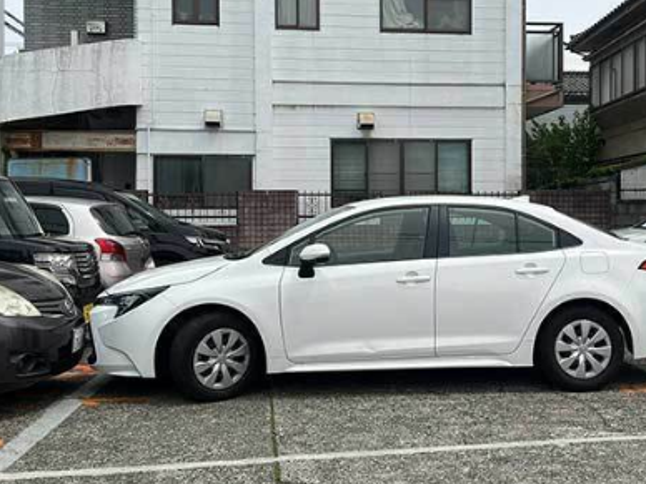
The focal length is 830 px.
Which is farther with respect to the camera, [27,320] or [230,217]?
[230,217]

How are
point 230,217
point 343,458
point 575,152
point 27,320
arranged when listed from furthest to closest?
point 575,152
point 230,217
point 27,320
point 343,458

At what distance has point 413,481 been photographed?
14.4 feet

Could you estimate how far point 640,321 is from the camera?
6.23 m

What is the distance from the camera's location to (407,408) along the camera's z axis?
591 centimetres

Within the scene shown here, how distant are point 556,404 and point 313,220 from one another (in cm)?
225

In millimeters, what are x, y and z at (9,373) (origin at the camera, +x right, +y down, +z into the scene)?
(-2082, 871, 5683)

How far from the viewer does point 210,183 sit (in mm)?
17229

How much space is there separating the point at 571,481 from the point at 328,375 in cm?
296

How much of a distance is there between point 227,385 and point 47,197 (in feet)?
16.9

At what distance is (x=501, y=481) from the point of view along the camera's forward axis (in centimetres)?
436

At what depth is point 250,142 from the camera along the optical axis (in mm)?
17102

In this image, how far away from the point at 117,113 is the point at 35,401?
490 inches

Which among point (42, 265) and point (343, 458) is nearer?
point (343, 458)

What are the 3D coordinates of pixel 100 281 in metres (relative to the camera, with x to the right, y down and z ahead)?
(-2.34, 0.42, 8.92)

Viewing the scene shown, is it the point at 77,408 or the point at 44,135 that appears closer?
the point at 77,408

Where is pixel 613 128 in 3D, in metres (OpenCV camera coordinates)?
(8.38, -3.26, 23.41)

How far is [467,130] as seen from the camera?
17200 millimetres

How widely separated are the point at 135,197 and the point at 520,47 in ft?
28.8

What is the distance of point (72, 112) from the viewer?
55.7 feet

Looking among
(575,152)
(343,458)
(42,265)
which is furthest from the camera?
(575,152)

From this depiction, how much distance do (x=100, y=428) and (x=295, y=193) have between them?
1077 cm

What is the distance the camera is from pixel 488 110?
1719 centimetres
